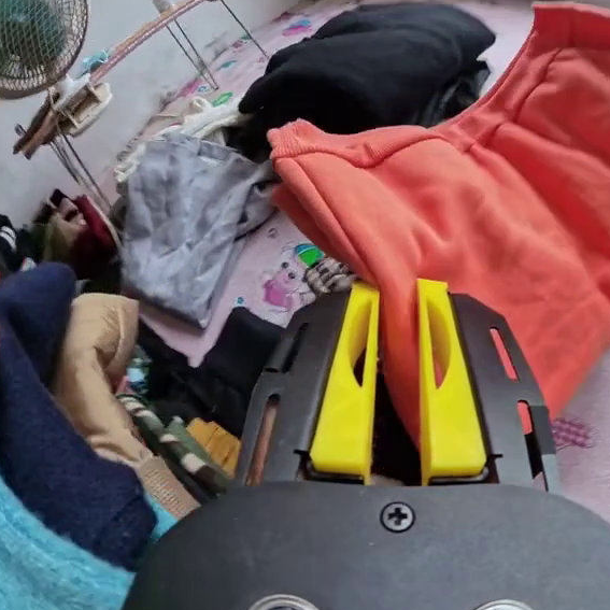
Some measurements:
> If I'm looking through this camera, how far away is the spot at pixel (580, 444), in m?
0.23 m
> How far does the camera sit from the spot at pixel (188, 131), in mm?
585 mm
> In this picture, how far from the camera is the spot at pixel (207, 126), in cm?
59 cm
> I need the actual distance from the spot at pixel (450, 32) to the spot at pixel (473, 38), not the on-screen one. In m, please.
0.07 m
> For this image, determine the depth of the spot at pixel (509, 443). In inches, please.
2 in
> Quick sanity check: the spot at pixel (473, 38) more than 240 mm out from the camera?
yes
